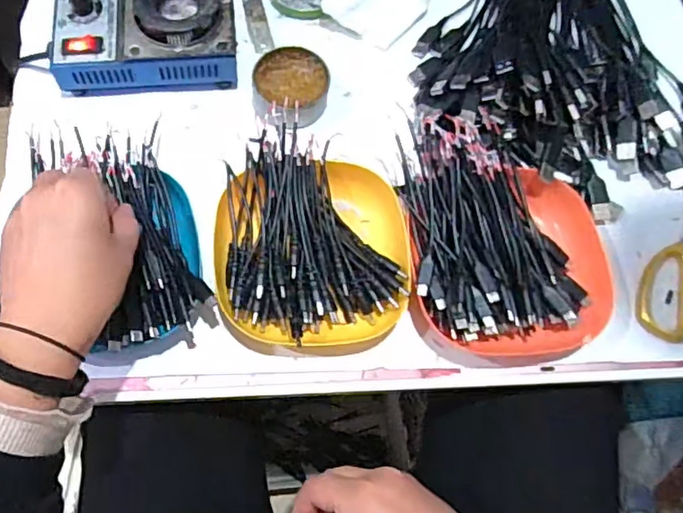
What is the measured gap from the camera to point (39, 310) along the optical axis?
291 millimetres

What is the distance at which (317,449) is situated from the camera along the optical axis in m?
0.873

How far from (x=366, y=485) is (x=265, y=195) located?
209 mm

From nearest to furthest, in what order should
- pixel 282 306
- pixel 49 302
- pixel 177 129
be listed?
pixel 49 302, pixel 282 306, pixel 177 129

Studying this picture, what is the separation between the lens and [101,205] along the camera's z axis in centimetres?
32.7

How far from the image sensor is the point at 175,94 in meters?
0.479

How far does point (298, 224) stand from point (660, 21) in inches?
16.07

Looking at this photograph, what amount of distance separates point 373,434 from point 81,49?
67.3cm

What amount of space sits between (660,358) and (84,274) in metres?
0.399

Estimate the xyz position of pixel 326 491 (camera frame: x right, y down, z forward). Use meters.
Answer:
(-0.011, 0.150, 0.377)

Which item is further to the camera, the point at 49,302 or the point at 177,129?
the point at 177,129

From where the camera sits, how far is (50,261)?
299 millimetres

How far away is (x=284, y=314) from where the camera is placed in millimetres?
403

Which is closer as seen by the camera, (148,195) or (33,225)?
(33,225)

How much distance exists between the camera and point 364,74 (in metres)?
0.510

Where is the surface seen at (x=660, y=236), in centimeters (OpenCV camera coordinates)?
(24.1, -1.6, 48.4)

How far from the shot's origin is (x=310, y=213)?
43.1 cm

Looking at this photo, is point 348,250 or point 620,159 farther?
point 620,159

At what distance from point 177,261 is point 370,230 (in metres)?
0.150

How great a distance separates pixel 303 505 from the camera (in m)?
0.395

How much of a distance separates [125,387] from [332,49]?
1.088 feet

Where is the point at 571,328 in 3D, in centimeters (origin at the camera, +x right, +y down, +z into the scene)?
(16.0, 5.1, 44.0)

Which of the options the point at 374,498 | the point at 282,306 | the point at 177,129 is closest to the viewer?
the point at 374,498
